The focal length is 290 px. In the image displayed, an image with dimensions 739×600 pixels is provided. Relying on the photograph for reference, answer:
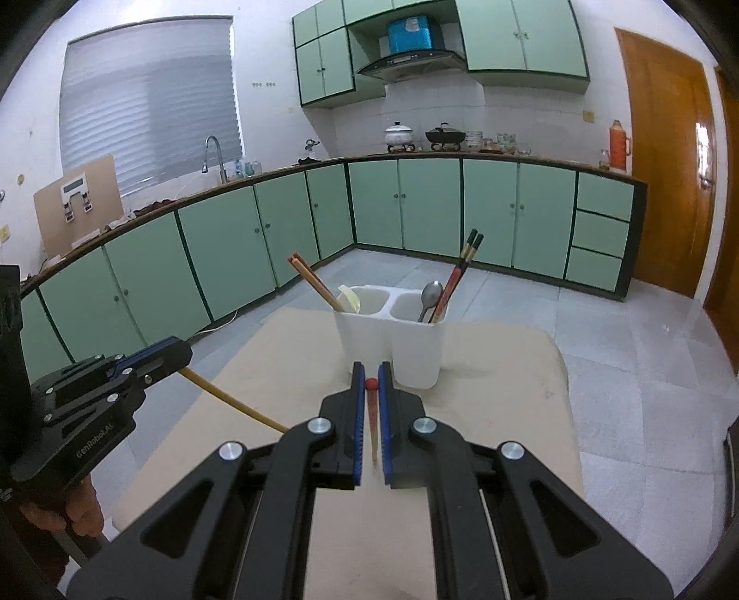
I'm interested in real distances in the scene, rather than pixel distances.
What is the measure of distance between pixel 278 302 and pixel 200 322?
51.3 cm

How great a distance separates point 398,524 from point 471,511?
0.255 metres

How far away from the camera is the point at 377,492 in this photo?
263mm

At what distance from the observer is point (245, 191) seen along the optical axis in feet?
4.621

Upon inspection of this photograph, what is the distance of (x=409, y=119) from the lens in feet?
6.713

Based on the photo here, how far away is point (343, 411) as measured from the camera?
9.0 cm

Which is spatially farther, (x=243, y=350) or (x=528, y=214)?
(x=528, y=214)

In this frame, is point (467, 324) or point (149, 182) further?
point (149, 182)

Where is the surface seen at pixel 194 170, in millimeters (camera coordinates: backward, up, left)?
(-1546, 922, 1237)

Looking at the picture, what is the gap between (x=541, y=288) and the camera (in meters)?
1.536

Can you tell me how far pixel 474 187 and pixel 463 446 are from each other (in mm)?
1796

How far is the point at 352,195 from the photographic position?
7.089 feet

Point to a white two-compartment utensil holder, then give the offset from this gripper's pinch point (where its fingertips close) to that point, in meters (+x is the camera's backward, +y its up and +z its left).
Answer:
(393, 342), offset (-0.237, -0.016, -0.028)

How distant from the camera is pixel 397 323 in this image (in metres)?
0.341

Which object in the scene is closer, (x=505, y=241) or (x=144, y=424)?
(x=144, y=424)

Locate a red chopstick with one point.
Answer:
[372, 416]

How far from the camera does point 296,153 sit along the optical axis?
2.212 meters

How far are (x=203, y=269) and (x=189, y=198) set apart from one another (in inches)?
15.79

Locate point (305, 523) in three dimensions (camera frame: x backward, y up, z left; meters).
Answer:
(-0.048, -0.049, 0.015)
